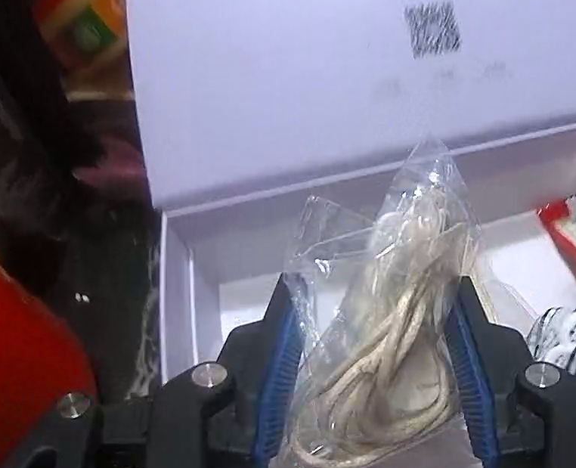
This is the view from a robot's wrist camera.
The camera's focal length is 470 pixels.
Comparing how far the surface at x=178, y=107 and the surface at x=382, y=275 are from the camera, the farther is the surface at x=178, y=107.
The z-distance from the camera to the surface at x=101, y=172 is 220 mm.
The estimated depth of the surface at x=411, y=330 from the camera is 105 mm.
